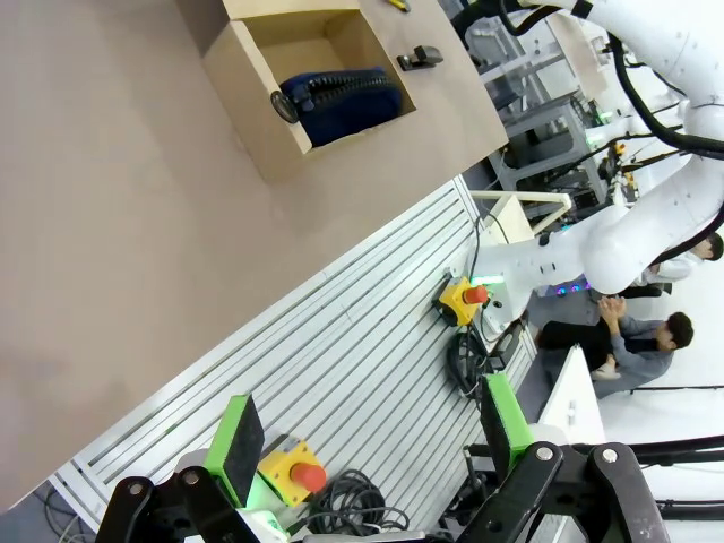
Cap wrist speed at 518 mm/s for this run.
Question: Are the camera and the spot at pixel (57, 454) separated by more than 54cm? (Y/N)
Answer: N

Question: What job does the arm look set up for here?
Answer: Probably packing or unpacking a box

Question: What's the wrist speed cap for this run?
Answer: 518 mm/s

Question: Please report the distance between the lens and the yellow emergency-stop button at (463, 299). Measure in centimetres. Roughly is fine.
Answer: 83cm

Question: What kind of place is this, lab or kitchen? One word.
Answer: Lab

Question: Need depth of the spot at pixel (671, 268) from the camera. Measure in centimetres. Roughly is fine.
Answer: 218cm

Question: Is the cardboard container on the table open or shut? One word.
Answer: Open

